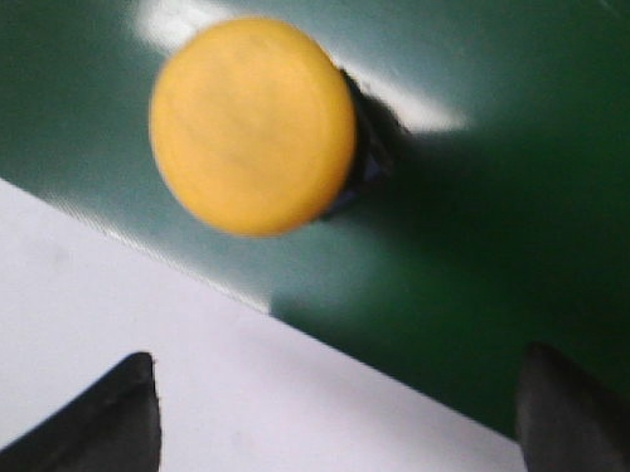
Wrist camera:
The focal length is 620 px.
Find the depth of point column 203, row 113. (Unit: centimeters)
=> The camera is 10.3 cm from point column 203, row 113.
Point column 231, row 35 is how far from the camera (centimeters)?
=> I'd say 10.1 cm.
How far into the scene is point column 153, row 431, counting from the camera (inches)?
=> 4.3 in, roughly.
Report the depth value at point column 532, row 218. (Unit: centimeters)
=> Somewhere near 17.5 cm.
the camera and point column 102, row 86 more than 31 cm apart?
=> No
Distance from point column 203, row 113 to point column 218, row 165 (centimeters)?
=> It comes to 0.9 cm.
